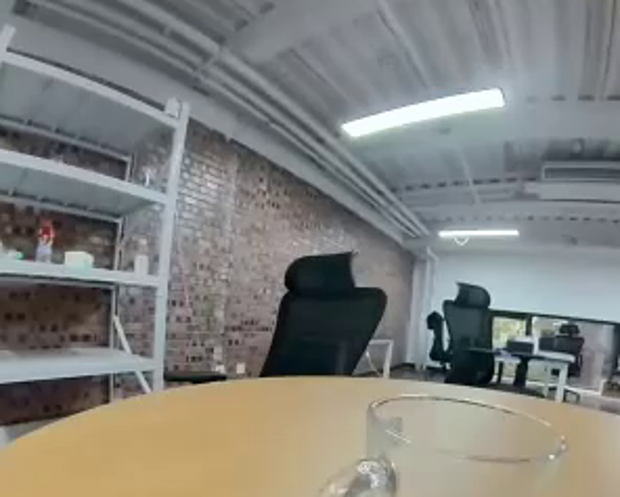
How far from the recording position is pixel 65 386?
1462mm

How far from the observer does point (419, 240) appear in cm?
570.1

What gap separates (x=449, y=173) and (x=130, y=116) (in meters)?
3.86

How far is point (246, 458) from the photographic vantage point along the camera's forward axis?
0.868ft

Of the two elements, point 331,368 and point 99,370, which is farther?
point 99,370

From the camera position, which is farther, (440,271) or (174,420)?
(440,271)

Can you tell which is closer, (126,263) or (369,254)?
(126,263)

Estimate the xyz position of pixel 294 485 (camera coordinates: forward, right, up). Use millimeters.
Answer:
(221, -13, -201)

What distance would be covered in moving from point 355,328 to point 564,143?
357.6 centimetres

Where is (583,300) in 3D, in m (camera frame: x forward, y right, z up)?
(4.323, 4.487, -0.546)

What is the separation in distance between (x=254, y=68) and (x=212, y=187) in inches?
44.83

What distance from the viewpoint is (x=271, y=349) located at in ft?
3.89

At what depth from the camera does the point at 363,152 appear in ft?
11.93

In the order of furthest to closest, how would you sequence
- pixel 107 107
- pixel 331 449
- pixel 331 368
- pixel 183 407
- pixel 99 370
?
pixel 107 107 > pixel 99 370 > pixel 331 368 > pixel 183 407 > pixel 331 449

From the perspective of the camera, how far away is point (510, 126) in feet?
8.83

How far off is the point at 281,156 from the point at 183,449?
319.8cm

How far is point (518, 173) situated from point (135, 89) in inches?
163.87

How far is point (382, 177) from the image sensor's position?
4.63 m

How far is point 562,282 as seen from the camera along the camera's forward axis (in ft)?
14.94

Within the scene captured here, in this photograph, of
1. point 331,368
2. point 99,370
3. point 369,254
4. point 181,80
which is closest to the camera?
point 331,368

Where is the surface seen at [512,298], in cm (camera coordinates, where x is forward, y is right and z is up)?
(496.9, 348.3, -68.3)

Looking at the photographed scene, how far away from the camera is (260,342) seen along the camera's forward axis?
2.81 m

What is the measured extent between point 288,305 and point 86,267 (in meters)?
0.95
